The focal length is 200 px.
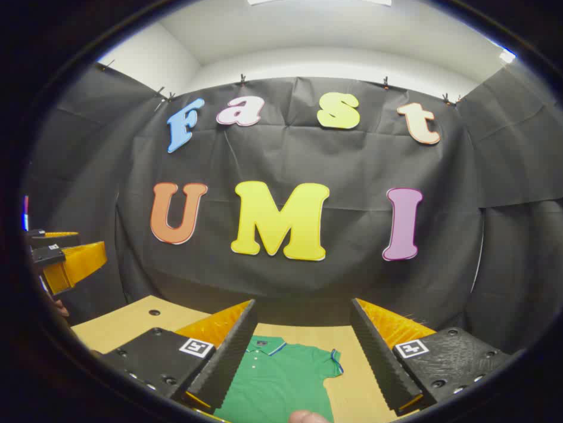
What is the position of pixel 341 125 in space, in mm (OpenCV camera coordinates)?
(265, -459, 776)

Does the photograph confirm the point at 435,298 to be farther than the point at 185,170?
No

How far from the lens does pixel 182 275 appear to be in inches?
27.93

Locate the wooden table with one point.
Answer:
(126,325)

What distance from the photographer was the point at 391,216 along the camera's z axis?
62.9 cm

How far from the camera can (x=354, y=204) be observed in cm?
67.0

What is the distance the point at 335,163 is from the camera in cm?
72.7

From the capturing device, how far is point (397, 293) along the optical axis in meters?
0.602

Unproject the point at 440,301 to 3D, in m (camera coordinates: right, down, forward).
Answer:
(0.681, 0.452, 0.522)

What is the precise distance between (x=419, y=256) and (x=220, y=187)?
87.5 cm

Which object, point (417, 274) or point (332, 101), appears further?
point (332, 101)

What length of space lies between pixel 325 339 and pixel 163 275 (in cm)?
76.6

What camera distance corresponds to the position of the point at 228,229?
0.724 m

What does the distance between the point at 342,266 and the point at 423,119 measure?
975 mm

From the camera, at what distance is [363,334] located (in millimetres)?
90

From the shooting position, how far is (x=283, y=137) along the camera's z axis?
787 millimetres

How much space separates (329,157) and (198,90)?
107.4 centimetres

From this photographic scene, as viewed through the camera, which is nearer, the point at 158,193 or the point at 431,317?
the point at 431,317
